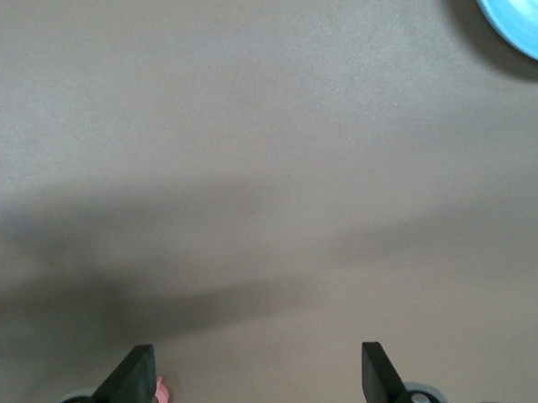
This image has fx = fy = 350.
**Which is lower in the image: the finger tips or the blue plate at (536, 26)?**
The finger tips

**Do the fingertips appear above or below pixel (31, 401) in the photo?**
Above

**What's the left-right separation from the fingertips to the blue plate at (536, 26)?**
0.194 meters to the right

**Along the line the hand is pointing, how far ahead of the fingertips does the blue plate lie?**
Around 0.107 meters

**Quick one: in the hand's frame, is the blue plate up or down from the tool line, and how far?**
0.187 meters up

